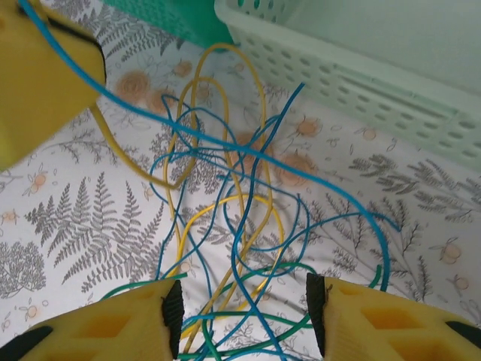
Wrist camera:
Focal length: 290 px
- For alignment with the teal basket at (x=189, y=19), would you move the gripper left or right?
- Left
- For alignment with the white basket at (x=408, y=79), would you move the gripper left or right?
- Right
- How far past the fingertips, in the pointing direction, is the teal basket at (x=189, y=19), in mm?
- 180 millimetres
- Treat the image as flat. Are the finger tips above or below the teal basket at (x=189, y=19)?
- Below
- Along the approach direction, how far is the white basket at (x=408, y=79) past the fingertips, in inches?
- 3.5 inches
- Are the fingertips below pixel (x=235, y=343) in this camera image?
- No
